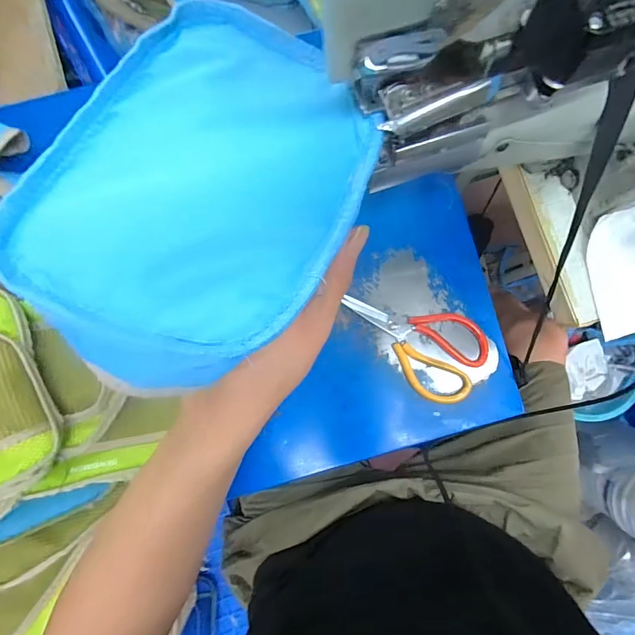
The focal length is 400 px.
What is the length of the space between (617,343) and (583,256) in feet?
1.962

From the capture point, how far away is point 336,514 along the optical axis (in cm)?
48.3

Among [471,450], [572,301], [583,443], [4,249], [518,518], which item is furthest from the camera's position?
[583,443]

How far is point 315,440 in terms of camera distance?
1.747 feet

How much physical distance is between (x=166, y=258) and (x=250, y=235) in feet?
0.134

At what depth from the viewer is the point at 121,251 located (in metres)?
0.193

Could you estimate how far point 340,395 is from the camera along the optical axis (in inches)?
20.69

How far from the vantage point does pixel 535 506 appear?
1.490ft

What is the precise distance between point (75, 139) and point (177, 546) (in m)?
0.255

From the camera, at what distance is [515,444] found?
52.9 cm

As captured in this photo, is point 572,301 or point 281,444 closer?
point 572,301

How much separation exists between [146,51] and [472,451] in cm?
55.5

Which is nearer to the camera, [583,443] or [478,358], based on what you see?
[478,358]

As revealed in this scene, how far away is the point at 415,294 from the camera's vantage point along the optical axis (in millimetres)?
502

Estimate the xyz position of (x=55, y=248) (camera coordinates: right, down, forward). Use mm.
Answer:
(-114, -30, 191)

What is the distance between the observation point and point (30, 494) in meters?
0.399

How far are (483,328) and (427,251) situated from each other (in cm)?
12.3

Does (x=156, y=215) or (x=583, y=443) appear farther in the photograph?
(x=583, y=443)

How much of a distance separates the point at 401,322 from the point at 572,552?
346 mm

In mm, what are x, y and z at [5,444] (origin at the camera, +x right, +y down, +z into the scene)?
(-260, 108, 367)

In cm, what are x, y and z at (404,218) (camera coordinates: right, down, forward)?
(11.6, -12.8, 51.4)

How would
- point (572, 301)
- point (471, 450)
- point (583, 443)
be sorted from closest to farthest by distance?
point (572, 301) → point (471, 450) → point (583, 443)

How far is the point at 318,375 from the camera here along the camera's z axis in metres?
0.523
